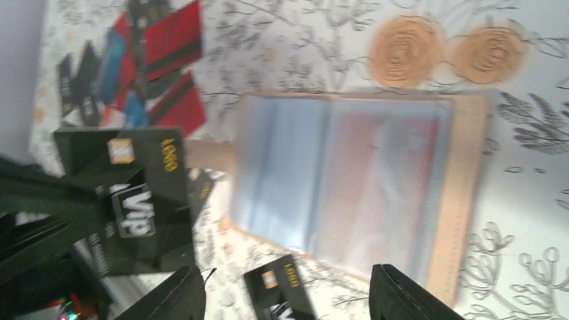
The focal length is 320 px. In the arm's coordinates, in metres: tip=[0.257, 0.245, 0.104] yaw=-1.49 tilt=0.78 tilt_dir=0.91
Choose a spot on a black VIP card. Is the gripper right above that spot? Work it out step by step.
Black VIP card: at (281, 304)
Where the gripper would land: (400, 237)
Gap right in the picture ≈ -0.083 m
Gap up in the picture ≈ -0.054 m
Picture right, in the arm's axes = (cos(yaw), sin(yaw)) = (cos(-1.49), sin(-1.49)) = (0.081, -0.997)
Picture up, in the arm's axes = (-sin(yaw), cos(yaw)) = (0.997, 0.081)
Move = gap right × picture right + gap up × picture up = -0.083 × (0.081, -0.997) + (-0.054) × (0.997, 0.081) = (-0.061, 0.078) m
Goal = tip + move = (0.257, 0.245) + (-0.061, 0.078) = (0.196, 0.323) m
Distance to move = √((-0.061)² + 0.078²) = 0.099 m
Lined up (within 0.02 m)? 0.099 ≥ 0.02, so no
